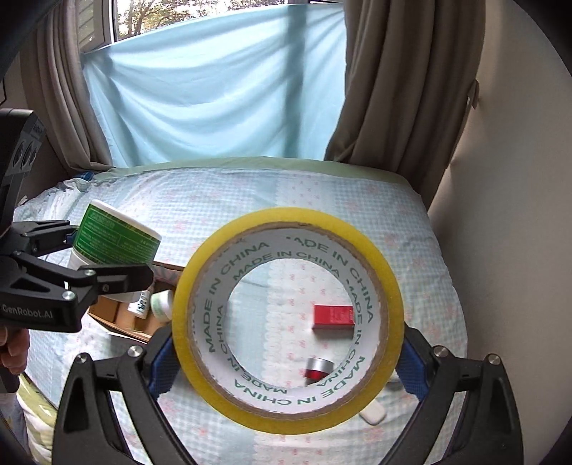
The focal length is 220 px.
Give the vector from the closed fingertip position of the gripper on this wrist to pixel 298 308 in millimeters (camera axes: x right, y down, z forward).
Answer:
(26, 103, 340)

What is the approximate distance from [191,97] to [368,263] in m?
1.036

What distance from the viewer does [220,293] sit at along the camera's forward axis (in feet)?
0.334

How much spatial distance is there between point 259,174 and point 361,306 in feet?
2.230

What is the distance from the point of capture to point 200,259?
0.301ft

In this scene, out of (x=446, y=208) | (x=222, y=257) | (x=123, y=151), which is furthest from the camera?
(x=123, y=151)

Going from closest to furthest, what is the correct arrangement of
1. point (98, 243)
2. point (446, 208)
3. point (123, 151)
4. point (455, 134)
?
point (98, 243), point (455, 134), point (446, 208), point (123, 151)

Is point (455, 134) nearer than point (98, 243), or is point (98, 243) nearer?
point (98, 243)

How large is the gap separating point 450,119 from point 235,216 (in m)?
0.816

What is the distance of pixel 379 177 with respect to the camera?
72.9 cm

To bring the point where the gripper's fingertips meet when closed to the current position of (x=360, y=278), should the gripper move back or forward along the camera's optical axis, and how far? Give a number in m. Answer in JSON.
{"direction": "back", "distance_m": 0.031}

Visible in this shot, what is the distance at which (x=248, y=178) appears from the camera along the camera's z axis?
0.704 meters

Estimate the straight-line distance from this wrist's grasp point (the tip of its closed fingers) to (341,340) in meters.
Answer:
0.360

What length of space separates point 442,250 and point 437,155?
0.379 metres

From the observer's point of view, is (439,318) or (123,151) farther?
(123,151)

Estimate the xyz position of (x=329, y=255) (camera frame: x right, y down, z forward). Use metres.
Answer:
(0.021, 0.005, 0.104)

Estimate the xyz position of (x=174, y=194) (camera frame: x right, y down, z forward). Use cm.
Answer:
(-38.2, -17.2, 67.2)

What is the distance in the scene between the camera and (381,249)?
1.805 ft

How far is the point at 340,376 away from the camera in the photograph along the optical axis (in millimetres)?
89

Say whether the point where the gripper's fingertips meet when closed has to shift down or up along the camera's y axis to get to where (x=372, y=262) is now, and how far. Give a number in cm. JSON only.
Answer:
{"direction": "up", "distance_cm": 2.9}

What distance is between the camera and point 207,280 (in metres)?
0.093

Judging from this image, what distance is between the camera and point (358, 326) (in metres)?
0.101

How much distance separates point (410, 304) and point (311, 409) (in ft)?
1.605

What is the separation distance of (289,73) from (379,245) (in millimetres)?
729

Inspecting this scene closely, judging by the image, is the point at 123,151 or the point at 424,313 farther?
the point at 123,151

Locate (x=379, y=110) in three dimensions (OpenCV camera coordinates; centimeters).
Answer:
(30.6, -43.8, 57.2)

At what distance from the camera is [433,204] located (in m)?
0.796
